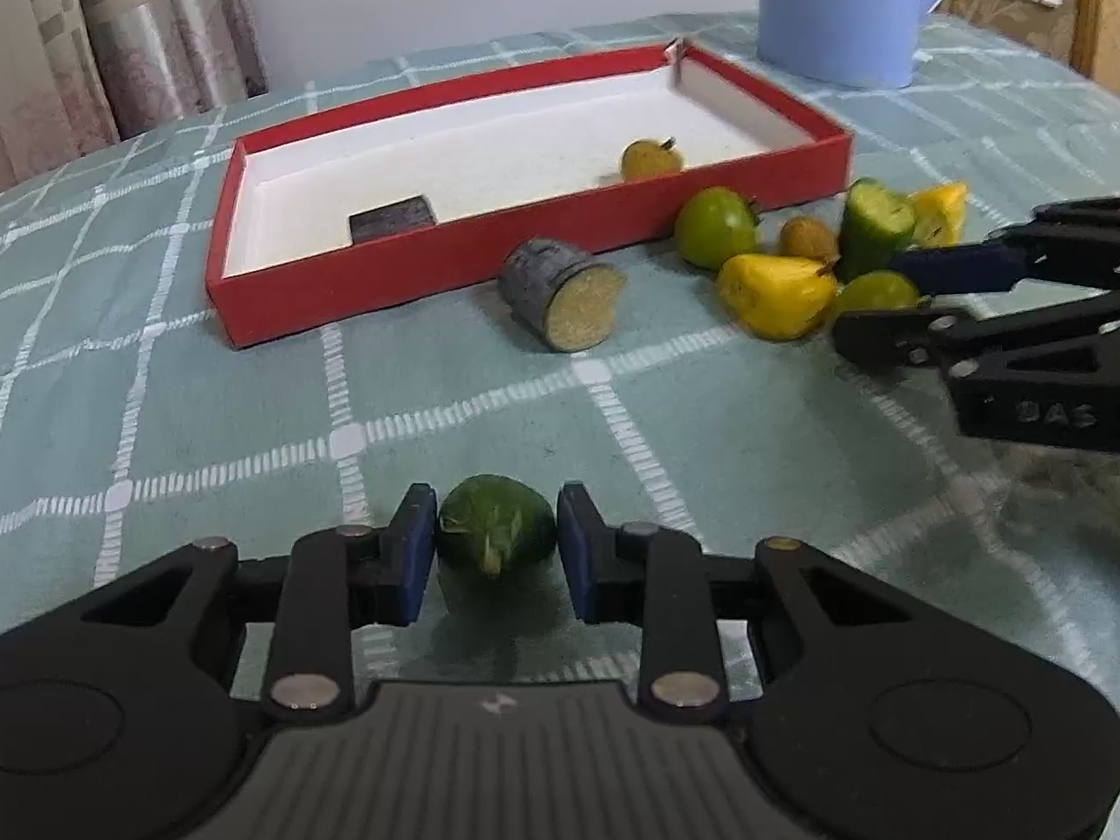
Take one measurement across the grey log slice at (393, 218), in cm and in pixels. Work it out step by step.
Physical size ≈ 3.5 cm
Edges: (349, 230), (432, 209)
Apparent size = √((432 - 349)² + (230 - 209)²) = 86 px
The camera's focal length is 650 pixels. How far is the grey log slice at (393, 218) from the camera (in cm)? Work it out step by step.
Depth = focal length · physical size / apparent size = 650 · 3.5 / 86 = 26.5 cm
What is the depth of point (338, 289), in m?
0.26
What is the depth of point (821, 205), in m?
0.30
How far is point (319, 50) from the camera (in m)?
1.19
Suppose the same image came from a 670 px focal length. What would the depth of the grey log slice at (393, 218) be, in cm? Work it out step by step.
Depth = focal length · physical size / apparent size = 670 · 3.5 / 86 = 27.3 cm
